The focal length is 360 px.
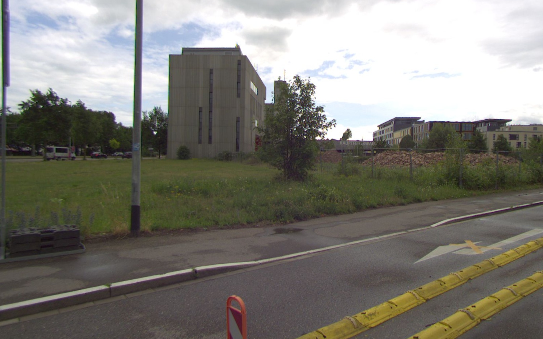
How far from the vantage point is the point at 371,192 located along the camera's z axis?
12.5 m

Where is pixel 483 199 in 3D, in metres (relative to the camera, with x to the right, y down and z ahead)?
(8.25, 1.11, 13.52)

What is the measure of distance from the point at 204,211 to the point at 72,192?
751cm

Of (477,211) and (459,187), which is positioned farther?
(459,187)

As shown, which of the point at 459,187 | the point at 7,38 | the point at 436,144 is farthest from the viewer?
the point at 436,144

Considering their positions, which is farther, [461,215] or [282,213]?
[461,215]

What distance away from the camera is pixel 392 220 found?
28.7ft

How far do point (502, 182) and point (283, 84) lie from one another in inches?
478

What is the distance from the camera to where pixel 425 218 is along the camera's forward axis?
9.01 metres

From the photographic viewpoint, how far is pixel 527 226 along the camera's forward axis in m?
8.22

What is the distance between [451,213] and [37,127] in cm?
6023

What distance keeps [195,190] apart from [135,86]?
6426 millimetres

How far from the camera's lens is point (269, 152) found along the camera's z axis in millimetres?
18310

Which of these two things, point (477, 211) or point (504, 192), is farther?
point (504, 192)

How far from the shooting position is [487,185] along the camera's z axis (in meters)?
16.7

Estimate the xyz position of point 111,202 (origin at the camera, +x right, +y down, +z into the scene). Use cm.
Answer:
(-410, 82, 967)

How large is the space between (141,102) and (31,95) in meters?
59.7

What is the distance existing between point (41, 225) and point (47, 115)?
188 feet

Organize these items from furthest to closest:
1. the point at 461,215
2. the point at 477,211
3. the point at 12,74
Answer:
the point at 477,211 → the point at 461,215 → the point at 12,74

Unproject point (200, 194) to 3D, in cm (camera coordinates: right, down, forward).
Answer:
(-226, 76, 1193)

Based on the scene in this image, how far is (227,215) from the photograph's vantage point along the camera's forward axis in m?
8.22

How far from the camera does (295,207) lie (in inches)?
358

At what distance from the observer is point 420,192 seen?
12926mm
